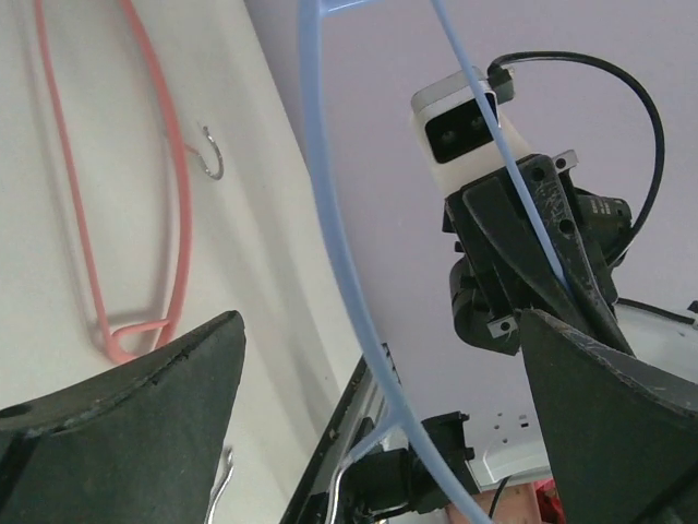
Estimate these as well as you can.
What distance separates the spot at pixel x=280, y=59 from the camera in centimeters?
It's roughly 77.2 centimeters from the lens.
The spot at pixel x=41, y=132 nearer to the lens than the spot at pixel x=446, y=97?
No.
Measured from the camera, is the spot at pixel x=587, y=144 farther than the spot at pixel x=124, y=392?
Yes.
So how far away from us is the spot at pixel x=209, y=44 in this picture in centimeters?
56.2 centimeters from the camera.
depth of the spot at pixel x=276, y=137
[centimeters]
Depth: 66.9 centimeters.
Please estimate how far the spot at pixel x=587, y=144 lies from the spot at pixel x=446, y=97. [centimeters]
My estimate is 55.7 centimeters.
